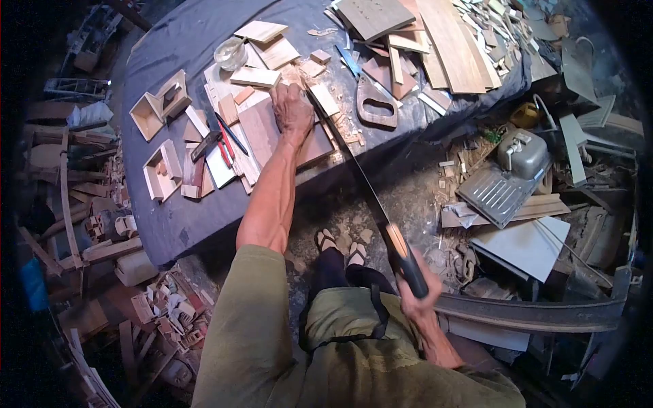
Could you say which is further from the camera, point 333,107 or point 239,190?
point 239,190

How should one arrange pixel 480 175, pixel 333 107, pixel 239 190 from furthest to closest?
pixel 480 175 > pixel 239 190 > pixel 333 107

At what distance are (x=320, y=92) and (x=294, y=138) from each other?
151mm

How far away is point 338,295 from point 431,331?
11.96 inches

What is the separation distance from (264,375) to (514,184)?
1.479 m

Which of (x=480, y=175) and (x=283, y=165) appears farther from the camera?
(x=480, y=175)

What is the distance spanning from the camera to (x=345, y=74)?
0.471 metres

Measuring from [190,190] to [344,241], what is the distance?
0.963m

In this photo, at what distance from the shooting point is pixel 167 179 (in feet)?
1.533

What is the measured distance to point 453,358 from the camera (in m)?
0.274

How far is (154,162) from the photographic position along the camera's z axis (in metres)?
0.454

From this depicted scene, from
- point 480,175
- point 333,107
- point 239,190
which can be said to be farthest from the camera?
point 480,175

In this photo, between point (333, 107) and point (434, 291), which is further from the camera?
point (333, 107)

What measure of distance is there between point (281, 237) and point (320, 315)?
338mm

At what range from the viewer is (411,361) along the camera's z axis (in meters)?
0.202

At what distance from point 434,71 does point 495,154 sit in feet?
3.619

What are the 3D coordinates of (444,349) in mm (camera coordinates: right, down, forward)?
(213, 282, 284)

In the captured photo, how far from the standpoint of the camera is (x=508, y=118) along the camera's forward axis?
1149 mm

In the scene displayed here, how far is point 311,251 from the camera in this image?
4.152ft

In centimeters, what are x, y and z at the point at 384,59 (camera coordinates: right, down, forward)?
(13.2, -37.2, 43.9)

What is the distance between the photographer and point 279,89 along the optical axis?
377 millimetres

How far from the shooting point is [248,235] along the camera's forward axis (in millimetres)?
245

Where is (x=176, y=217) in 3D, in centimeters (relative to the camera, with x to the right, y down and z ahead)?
(-45.9, 4.2, 47.9)
